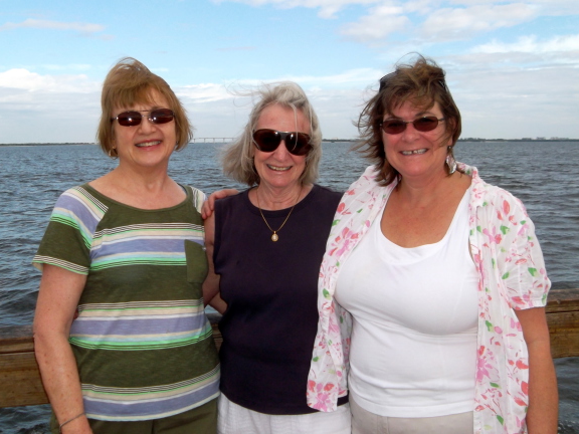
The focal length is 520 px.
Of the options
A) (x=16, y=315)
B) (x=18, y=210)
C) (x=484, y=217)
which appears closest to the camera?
(x=484, y=217)

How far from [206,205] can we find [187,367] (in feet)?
2.72

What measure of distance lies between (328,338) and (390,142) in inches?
40.1

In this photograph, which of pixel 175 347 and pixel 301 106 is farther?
pixel 301 106

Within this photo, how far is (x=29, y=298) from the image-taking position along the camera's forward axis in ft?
32.4

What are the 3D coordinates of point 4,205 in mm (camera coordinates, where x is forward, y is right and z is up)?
(23471, -12990, 528)

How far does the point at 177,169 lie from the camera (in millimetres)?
46067

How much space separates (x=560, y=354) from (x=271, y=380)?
5.28ft

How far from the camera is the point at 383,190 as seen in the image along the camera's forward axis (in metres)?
2.78

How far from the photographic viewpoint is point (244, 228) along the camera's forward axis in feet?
9.17

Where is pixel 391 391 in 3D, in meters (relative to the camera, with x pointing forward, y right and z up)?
(2.40, 0.47, -0.81)

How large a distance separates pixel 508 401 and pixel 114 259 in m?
1.81

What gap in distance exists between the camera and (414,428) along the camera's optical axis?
92.7 inches

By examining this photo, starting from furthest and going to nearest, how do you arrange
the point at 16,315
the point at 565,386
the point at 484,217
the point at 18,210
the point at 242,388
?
1. the point at 18,210
2. the point at 16,315
3. the point at 565,386
4. the point at 242,388
5. the point at 484,217

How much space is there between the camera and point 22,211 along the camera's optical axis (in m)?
21.0

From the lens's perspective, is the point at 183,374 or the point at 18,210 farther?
the point at 18,210

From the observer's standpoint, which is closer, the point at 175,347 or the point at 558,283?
the point at 175,347

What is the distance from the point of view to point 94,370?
233 centimetres

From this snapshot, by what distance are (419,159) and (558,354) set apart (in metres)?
1.40

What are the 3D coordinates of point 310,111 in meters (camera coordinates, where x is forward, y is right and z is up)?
(2.91, 0.12, 0.60)

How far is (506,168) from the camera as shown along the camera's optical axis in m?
48.3

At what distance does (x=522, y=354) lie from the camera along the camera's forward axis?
85.3 inches

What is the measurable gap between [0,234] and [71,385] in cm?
1628
